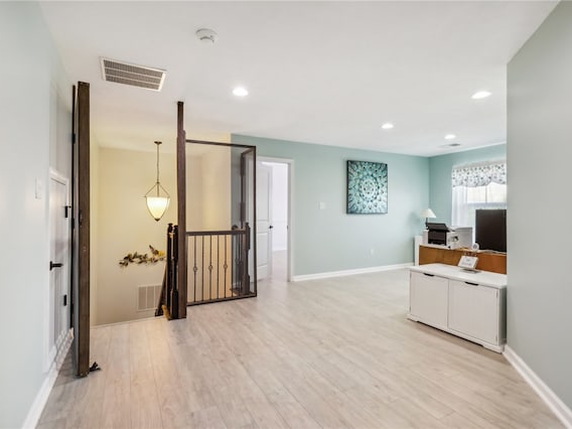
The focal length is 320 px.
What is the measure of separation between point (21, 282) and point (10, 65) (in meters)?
1.04

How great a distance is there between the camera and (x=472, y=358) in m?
2.66

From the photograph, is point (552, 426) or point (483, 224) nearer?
point (552, 426)

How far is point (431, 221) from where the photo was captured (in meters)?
7.01

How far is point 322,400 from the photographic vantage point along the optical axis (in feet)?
6.85

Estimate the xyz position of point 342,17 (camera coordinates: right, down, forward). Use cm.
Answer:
(36, -126, 203)

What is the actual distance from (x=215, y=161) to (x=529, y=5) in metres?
5.20

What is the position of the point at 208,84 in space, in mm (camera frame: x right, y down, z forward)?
(-747, -1266, 3116)

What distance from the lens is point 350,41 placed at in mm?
2323

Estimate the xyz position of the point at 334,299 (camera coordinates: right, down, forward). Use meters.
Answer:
(0.69, 1.20, 4.48)

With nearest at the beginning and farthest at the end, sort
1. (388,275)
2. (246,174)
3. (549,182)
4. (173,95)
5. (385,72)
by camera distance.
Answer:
(549,182) < (385,72) < (173,95) < (246,174) < (388,275)

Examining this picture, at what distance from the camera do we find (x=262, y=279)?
5.84 meters

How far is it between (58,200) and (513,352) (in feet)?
12.6

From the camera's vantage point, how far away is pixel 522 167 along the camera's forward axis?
238 cm

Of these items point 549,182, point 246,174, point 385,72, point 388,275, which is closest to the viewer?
point 549,182

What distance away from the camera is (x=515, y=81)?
8.22 feet

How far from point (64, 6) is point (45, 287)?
1.73m

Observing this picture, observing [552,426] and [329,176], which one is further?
[329,176]

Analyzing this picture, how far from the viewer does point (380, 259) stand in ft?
21.6

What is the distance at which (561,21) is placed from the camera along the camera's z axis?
189 centimetres

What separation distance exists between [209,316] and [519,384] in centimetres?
299

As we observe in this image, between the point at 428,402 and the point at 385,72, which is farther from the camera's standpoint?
the point at 385,72

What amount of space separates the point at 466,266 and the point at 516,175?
118cm
